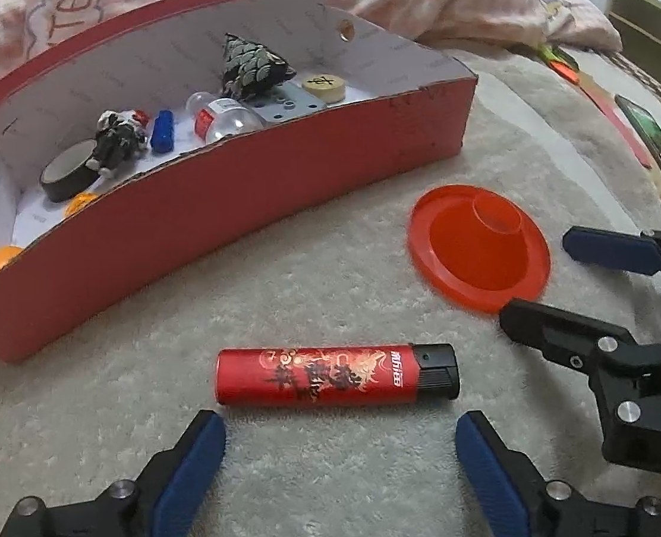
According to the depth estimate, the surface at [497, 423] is 0.112 meters from the camera.
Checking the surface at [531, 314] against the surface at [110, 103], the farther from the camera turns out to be the surface at [110, 103].
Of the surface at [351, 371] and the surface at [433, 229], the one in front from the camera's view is the surface at [351, 371].
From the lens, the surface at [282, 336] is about 0.133 meters away.
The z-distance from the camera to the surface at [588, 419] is 0.110 meters.
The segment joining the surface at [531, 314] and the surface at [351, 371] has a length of 0.070 meters.
